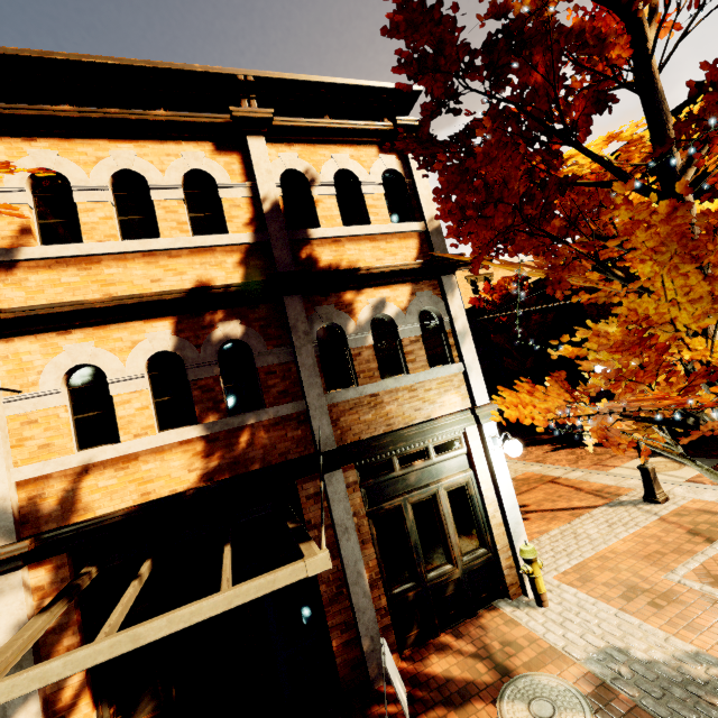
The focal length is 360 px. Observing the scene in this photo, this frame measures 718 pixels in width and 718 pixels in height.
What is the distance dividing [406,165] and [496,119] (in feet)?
9.63

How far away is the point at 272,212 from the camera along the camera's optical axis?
231 inches

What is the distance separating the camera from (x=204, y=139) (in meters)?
5.88

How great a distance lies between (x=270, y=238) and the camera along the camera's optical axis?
19.0 ft

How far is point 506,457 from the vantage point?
15.9 m

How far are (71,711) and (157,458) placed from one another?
296cm

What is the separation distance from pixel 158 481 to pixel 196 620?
2784mm

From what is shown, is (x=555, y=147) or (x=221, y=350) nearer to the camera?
(x=555, y=147)

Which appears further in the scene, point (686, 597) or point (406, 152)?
point (686, 597)

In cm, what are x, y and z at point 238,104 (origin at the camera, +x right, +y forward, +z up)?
(-205, 611, 432)

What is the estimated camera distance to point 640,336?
2.76 meters

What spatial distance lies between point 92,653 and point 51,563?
2.87 meters

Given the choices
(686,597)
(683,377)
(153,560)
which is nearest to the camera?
(683,377)

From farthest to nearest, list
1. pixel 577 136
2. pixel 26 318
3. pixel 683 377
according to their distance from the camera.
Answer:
pixel 26 318, pixel 577 136, pixel 683 377

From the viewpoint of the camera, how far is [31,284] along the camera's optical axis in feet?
15.6

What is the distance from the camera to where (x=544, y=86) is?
142 inches

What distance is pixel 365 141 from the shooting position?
6.87m

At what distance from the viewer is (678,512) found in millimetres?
7852

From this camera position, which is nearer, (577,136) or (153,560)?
(577,136)

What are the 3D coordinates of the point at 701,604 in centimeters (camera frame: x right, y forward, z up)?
(500, 524, -358)

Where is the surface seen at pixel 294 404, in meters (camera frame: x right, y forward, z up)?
(-1.01, 5.64, -0.71)

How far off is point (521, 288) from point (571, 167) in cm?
2199

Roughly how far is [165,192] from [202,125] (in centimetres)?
132
